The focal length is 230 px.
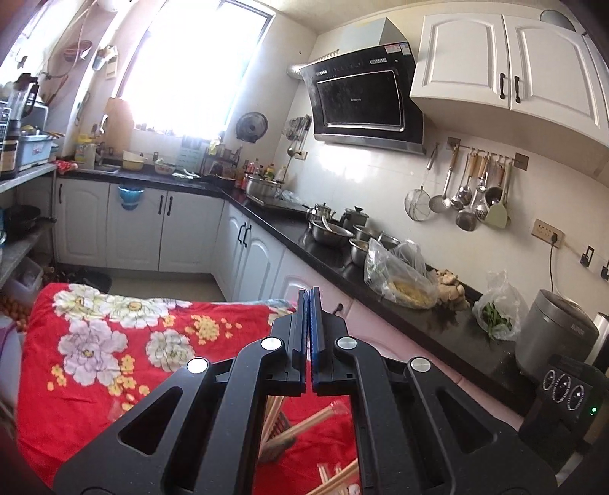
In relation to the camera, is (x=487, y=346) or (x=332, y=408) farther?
(x=487, y=346)

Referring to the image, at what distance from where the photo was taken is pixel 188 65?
146.9 centimetres

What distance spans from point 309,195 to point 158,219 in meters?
1.11

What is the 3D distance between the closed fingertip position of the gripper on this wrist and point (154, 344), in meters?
0.43

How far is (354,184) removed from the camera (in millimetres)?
1430

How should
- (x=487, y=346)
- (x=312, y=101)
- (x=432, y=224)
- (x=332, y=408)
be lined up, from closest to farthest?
(x=332, y=408)
(x=487, y=346)
(x=432, y=224)
(x=312, y=101)

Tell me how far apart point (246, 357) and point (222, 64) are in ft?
8.02

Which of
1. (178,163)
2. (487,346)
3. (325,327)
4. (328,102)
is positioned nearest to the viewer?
(325,327)

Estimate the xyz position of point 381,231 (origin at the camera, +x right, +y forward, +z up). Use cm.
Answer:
(42.8, 125.3, 6.6)

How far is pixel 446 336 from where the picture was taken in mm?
470

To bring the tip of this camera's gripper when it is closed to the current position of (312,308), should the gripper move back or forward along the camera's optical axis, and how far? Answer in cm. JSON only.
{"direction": "back", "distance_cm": 2.8}

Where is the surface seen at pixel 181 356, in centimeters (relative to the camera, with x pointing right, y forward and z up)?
(-24.7, 38.9, -23.1)

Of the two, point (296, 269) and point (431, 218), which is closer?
point (296, 269)

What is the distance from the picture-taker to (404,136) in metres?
1.04

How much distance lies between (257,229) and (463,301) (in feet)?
3.21

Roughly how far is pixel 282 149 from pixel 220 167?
0.61 metres

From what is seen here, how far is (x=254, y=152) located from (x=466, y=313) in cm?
207.3

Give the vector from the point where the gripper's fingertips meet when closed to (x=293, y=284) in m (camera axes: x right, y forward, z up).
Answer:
(-0.042, 0.783, -0.128)

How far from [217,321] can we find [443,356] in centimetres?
55.2

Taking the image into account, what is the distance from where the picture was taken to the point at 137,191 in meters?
1.11

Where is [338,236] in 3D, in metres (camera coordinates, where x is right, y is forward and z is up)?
(0.138, 0.934, 0.026)

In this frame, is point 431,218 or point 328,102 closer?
point 431,218

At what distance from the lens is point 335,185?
5.126 ft

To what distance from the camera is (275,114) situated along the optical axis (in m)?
2.04

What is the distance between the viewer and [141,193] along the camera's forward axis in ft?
3.78

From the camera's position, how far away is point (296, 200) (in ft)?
5.67

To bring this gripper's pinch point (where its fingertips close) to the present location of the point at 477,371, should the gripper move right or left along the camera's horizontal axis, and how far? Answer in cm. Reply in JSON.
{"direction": "right", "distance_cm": 37.2}
